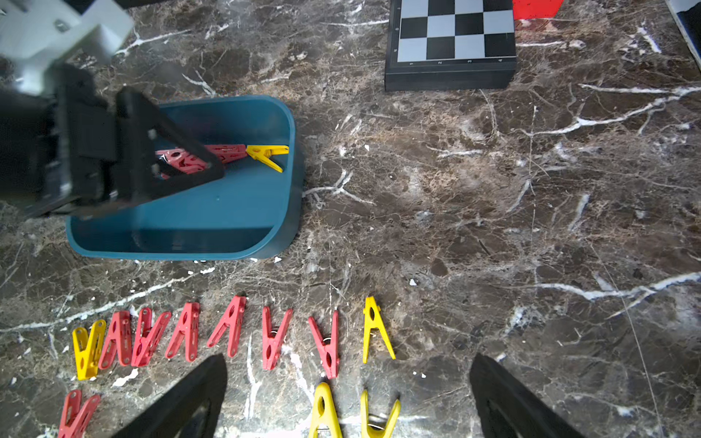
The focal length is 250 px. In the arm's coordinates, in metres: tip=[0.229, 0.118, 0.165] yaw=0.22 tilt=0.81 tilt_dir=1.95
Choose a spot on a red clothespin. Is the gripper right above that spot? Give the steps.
Red clothespin: at (327, 349)
Going straight down, the gripper lands at: (374, 335)
Error right in the picture ≈ -0.044 m
Error up in the picture ≈ -0.011 m
Picture right, in the arm's axes = (cos(yaw), sin(yaw)) = (cos(0.22), sin(0.22)) = (0.976, 0.218)
Picture up, in the arm's axes = (-sin(yaw), cos(yaw)) = (-0.218, 0.976)
Move = error right × picture right + error up × picture up = -0.044 × (0.976, 0.218) + (-0.011) × (-0.218, 0.976) = (-0.041, -0.020) m
New position = tip + move = (0.229, 0.118) + (-0.041, -0.020) = (0.188, 0.098) m
Length of the move = √((-0.041)² + (-0.020)²) = 0.046 m
Lined up (within 0.02 m)? 0.046 ≥ 0.02, so no
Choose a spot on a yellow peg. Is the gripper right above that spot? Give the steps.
Yellow peg: at (325, 415)
Going straight down, the gripper lands at: (374, 335)
Error right in the picture ≈ -0.045 m
Error up in the picture ≈ -0.062 m
Picture right, in the arm's axes = (cos(yaw), sin(yaw)) = (cos(0.22), sin(0.22)) = (0.976, 0.218)
Picture up, in the arm's axes = (-sin(yaw), cos(yaw)) = (-0.218, 0.976)
Move = error right × picture right + error up × picture up = -0.045 × (0.976, 0.218) + (-0.062) × (-0.218, 0.976) = (-0.030, -0.070) m
New position = tip + move = (0.229, 0.118) + (-0.030, -0.070) = (0.199, 0.048) m
Length of the move = √((-0.030)² + (-0.070)²) = 0.076 m
Lined up (within 0.02 m)? 0.076 ≥ 0.02, so no
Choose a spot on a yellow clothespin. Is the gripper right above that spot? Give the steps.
Yellow clothespin: at (86, 345)
Going straight down, the gripper lands at: (374, 335)
Error right in the picture ≈ -0.332 m
Error up in the picture ≈ -0.016 m
Picture right, in the arm's axes = (cos(yaw), sin(yaw)) = (cos(0.22), sin(0.22)) = (0.976, 0.218)
Picture up, in the arm's axes = (-sin(yaw), cos(yaw)) = (-0.218, 0.976)
Move = error right × picture right + error up × picture up = -0.332 × (0.976, 0.218) + (-0.016) × (-0.218, 0.976) = (-0.321, -0.088) m
New position = tip + move = (0.229, 0.118) + (-0.321, -0.088) = (-0.092, 0.030) m
Length of the move = √((-0.321)² + (-0.088)²) = 0.333 m
Lined up (within 0.02 m)? 0.333 ≥ 0.02, so no
